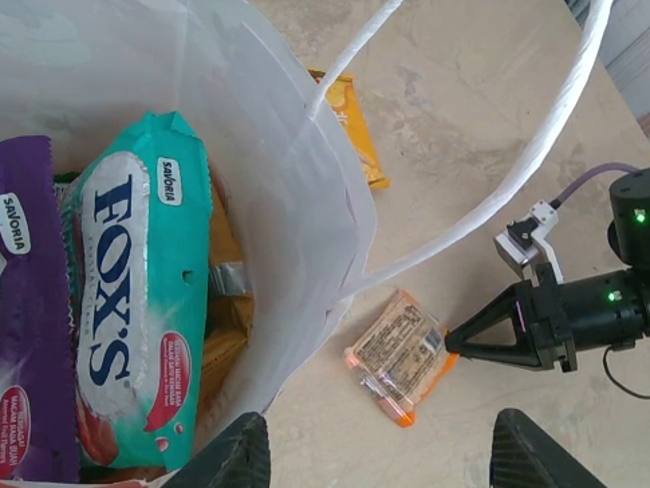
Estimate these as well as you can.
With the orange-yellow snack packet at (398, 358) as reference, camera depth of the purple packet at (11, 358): closer.
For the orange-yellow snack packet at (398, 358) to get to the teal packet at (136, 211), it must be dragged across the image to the left.
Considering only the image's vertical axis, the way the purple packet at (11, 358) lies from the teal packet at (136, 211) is down.
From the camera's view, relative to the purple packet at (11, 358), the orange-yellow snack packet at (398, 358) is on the right.
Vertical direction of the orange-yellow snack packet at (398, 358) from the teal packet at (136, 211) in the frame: down
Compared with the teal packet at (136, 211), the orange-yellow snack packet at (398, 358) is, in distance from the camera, farther.
